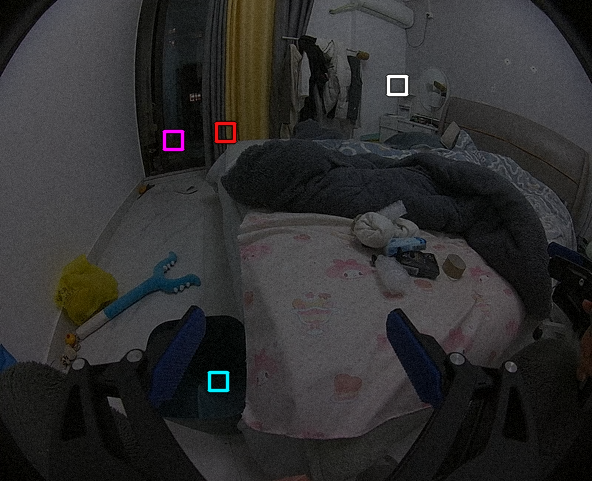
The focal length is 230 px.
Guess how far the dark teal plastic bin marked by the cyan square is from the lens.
1.8 ft.
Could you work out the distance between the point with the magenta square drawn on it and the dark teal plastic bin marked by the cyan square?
7.7 ft.
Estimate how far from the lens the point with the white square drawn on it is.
6.6 ft.
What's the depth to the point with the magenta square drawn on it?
6.6 ft.
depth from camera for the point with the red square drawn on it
5.8 ft.
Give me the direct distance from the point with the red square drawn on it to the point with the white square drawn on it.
6.8 ft.
